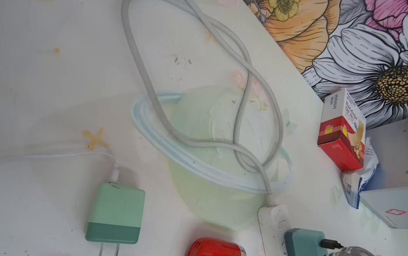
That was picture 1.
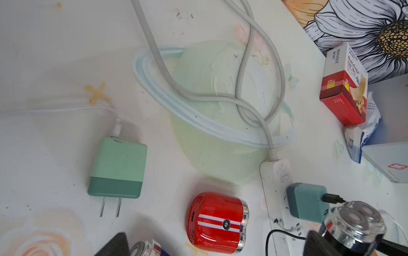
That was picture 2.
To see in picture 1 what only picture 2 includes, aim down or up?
down

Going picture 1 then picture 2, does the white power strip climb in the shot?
yes

